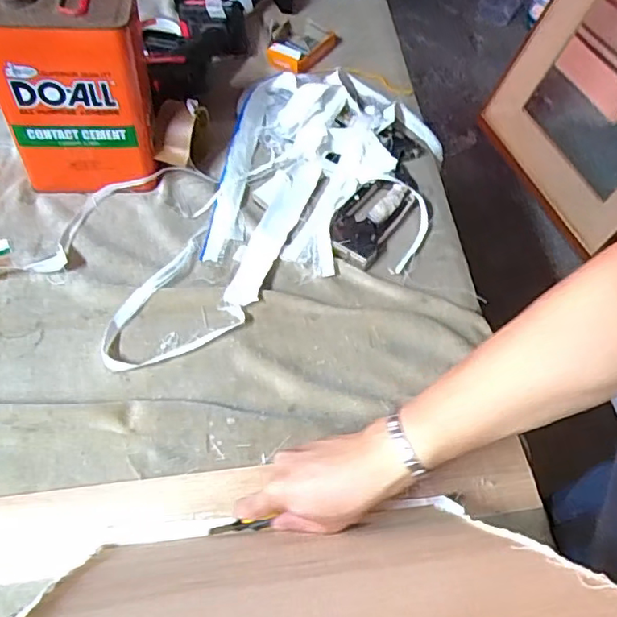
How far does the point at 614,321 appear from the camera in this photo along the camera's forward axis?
0.374m

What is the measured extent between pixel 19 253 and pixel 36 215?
0.062 metres

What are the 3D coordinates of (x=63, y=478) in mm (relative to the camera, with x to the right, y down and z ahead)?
(-239, 165, 561)

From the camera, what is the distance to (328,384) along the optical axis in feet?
2.055

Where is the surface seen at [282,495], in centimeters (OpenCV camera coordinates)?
(-2.1, 14.8, 46.0)

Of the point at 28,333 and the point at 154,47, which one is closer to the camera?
the point at 28,333

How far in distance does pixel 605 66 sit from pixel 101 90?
1.822 metres

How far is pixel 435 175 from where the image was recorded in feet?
2.687

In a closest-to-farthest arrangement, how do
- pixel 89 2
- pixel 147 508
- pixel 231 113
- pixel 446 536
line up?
pixel 446 536 < pixel 147 508 < pixel 89 2 < pixel 231 113

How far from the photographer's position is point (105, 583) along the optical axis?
15.51 inches

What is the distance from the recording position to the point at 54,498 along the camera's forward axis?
0.546m

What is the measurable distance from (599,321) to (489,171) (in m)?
1.620

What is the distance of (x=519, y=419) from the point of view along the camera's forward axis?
0.409 metres

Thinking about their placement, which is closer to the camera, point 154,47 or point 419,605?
point 419,605

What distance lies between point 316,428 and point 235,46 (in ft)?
2.104

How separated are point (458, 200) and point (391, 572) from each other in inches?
64.06

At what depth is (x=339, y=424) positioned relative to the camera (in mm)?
605

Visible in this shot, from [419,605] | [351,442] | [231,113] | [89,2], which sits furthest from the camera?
[231,113]

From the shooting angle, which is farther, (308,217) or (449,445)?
(308,217)

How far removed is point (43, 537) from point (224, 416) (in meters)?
0.196

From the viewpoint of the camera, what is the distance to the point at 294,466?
0.467 m

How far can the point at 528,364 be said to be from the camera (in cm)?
39.8

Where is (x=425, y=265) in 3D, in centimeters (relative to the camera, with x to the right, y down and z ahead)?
(14.5, -5.4, 72.4)
